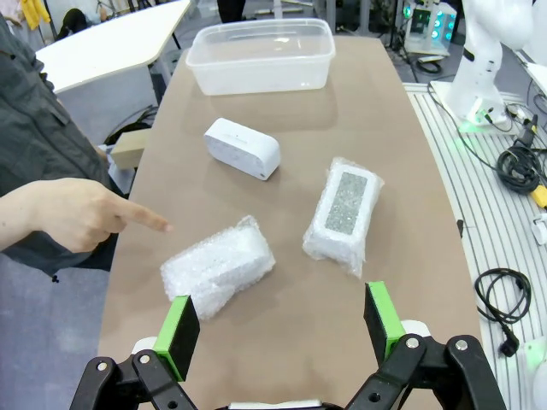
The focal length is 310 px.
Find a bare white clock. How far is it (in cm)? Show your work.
Position in the image: (244, 148)
Edge pixels: (206, 130), (278, 164)
Apparent size = √((278 - 206)² + (164 - 130)²) = 80 px
Real size ≈ 14.2 cm
Distance from the camera = focal length · real size / apparent size = 310 · 14.2 / 80 = 55.0 cm
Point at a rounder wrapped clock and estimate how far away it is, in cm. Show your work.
Position in the image: (218, 266)
Edge pixels: (201, 241), (233, 295)
Apparent size = √((233 - 201)² + (295 - 241)²) = 63 px
Real size ≈ 8.4 cm
Distance from the camera = focal length · real size / apparent size = 310 · 8.4 / 63 = 41.3 cm
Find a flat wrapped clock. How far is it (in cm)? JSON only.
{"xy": [344, 211], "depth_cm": 44.1}
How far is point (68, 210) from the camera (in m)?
0.30
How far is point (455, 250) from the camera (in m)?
0.45
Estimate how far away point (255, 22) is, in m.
0.70
